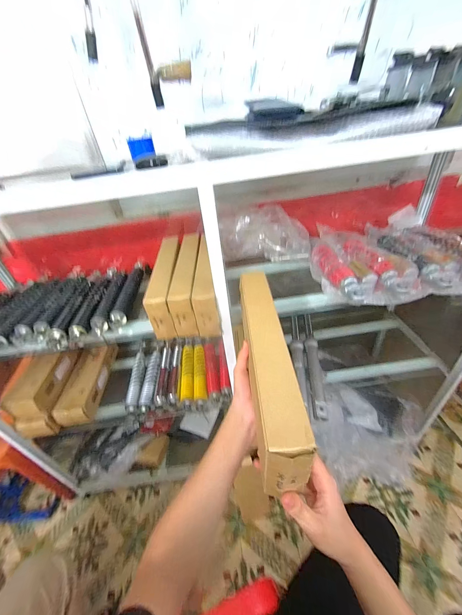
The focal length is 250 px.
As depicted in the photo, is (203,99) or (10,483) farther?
(10,483)

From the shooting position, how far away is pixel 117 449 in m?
1.080

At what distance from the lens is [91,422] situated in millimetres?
849

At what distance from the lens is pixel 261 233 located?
814mm

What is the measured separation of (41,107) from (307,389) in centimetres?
112.7

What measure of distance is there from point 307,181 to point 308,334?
1.866 ft

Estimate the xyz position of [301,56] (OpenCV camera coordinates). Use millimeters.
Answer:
(193, -689, 682)

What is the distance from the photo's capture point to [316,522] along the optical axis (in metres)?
0.291

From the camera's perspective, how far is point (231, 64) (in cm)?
67.2

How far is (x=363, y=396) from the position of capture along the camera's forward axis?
1018 millimetres

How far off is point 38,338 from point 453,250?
3.720 ft

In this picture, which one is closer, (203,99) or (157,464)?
(203,99)

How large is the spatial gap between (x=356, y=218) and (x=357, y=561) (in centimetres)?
97.2

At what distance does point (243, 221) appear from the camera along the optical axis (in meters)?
0.762

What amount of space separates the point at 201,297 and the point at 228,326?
0.104 m

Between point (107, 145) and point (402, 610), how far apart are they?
1.088m

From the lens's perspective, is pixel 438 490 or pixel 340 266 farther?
pixel 438 490

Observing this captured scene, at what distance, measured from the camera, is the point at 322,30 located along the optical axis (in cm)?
65.4

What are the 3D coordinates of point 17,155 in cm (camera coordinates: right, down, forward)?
(-61.7, -44.1, 71.7)

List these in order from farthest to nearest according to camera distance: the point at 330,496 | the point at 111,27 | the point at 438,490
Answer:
the point at 438,490 → the point at 111,27 → the point at 330,496

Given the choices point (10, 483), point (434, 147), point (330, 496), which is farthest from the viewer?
point (10, 483)

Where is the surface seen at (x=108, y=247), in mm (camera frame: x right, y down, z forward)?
(-456, -224, 924)

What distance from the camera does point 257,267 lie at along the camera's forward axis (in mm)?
889
